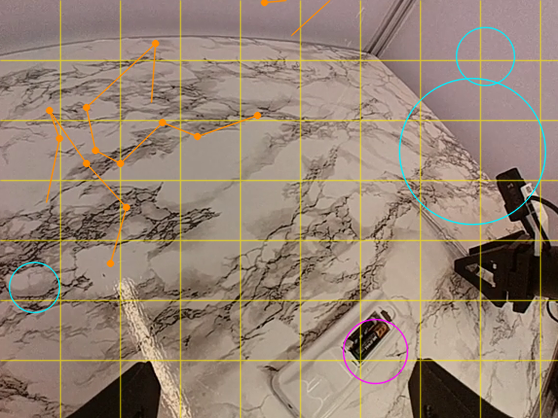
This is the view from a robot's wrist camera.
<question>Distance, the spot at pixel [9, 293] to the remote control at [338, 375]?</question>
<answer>roughly 242 mm</answer>
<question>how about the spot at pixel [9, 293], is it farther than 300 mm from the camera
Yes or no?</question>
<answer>no</answer>
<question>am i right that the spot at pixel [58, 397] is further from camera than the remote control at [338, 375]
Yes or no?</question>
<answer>no</answer>
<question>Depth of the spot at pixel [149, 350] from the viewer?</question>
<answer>roughly 195 mm</answer>
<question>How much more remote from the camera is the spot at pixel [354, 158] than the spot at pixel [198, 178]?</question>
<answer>roughly 113 mm</answer>
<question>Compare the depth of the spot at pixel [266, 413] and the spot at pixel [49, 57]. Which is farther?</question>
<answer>the spot at pixel [49, 57]</answer>
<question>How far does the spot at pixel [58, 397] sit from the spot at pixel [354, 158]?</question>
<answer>roughly 395 mm</answer>
